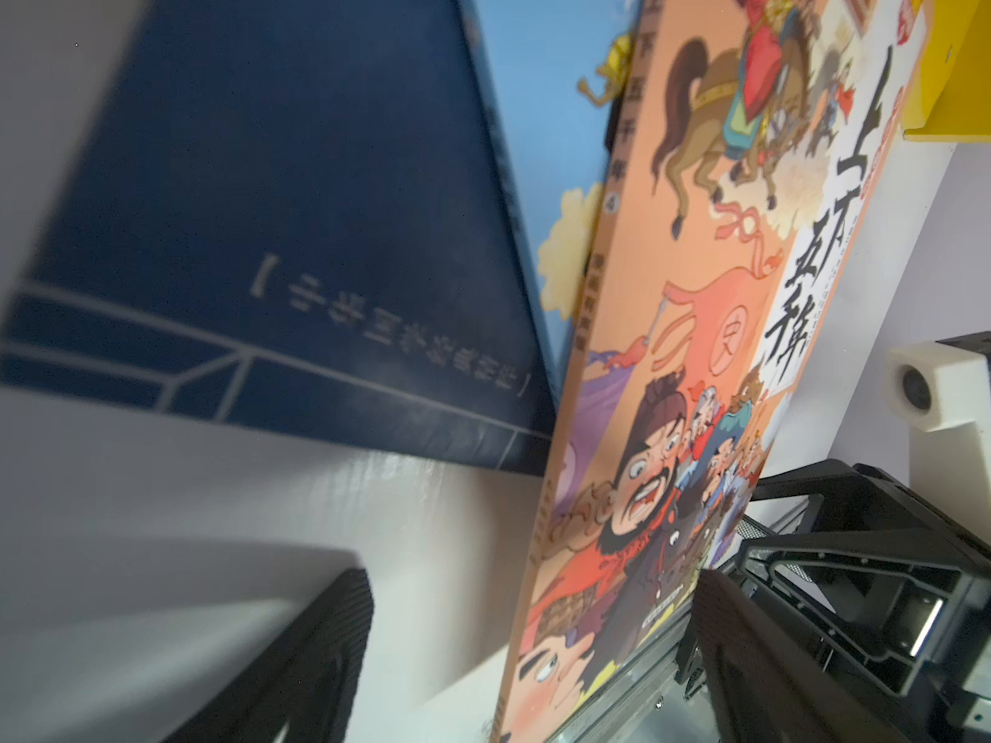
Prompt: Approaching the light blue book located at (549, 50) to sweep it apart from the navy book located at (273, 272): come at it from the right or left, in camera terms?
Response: left

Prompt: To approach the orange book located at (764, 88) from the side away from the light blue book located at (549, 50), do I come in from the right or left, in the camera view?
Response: right

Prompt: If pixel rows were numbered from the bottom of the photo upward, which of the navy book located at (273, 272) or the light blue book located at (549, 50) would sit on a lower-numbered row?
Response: the navy book

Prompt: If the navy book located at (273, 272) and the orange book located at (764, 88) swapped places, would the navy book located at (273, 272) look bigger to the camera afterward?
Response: no

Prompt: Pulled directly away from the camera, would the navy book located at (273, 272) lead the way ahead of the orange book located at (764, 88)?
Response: no

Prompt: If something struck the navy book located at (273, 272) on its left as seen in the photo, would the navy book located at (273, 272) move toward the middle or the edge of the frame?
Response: the middle

